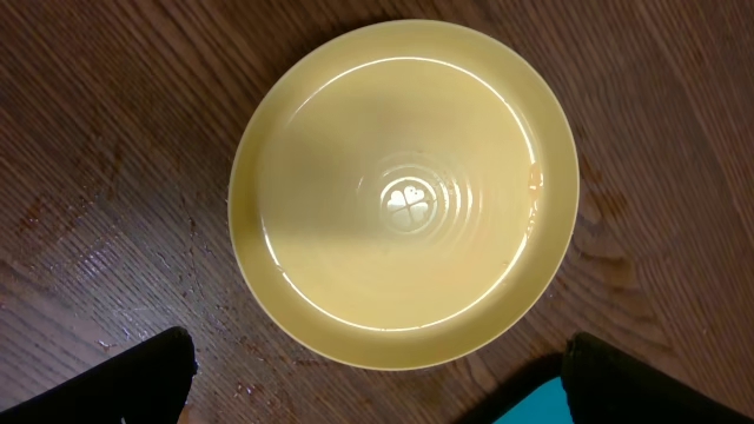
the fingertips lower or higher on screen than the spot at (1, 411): higher
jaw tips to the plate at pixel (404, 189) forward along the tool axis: 13 cm
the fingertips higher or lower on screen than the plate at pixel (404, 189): lower
